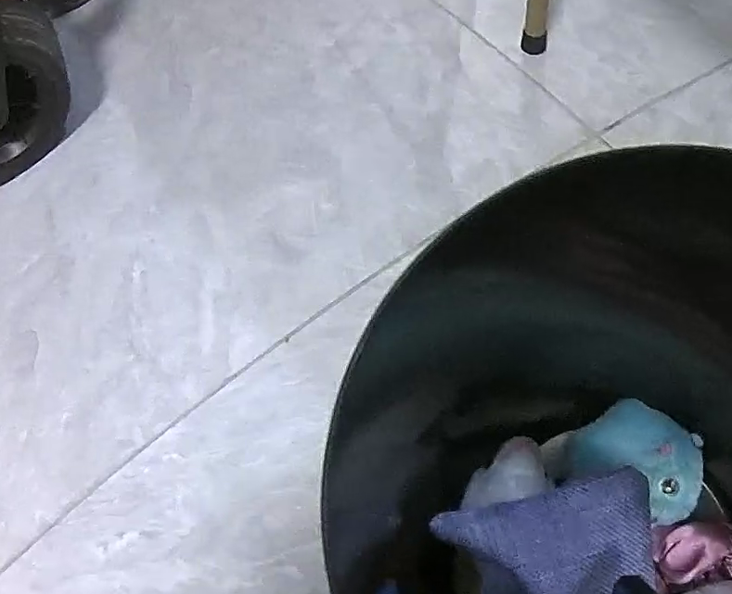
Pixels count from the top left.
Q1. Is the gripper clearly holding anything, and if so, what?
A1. Nothing can clearly be seen in its grip

Q2. How far away from the viewer does the pale tiled floor at <187, 263> sit? Measure in inches. Roughly is fine.
A2. Approximately 22 inches.

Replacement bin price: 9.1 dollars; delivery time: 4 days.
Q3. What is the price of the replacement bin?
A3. The replacement bin costs 9.1 dollars.

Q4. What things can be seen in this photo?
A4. Tiled floor, black wheel, thin leg tip, dark bin, soft colourful items

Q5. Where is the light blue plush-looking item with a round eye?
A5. Inside the dark round container

